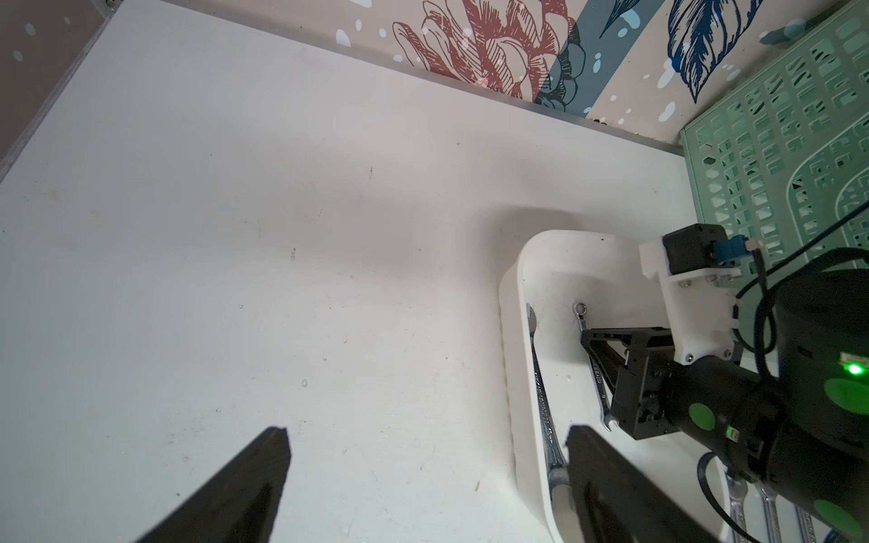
- distance, fingertips to the small wrench at pixel 580,308: 29.8 centimeters
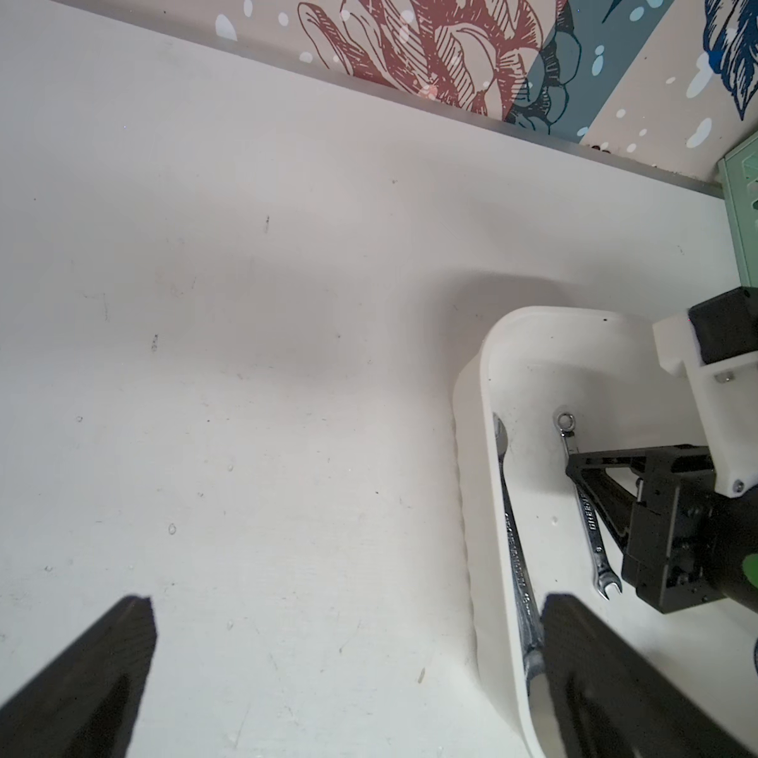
- distance, fingertips to the wrench at pixel 607,580: 28.1 centimeters
